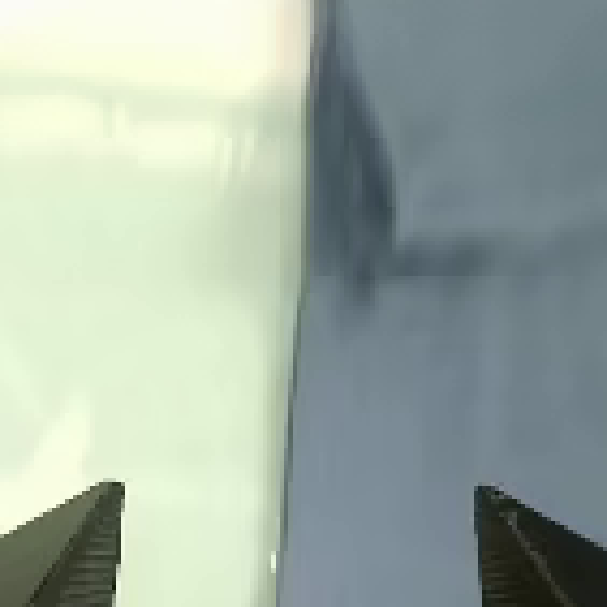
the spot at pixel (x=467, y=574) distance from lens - 378 mm
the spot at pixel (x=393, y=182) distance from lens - 305 mm
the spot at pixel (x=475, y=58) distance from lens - 298 mm
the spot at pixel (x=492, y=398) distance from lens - 349 mm
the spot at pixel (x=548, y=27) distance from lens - 302 mm
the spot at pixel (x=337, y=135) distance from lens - 293 mm
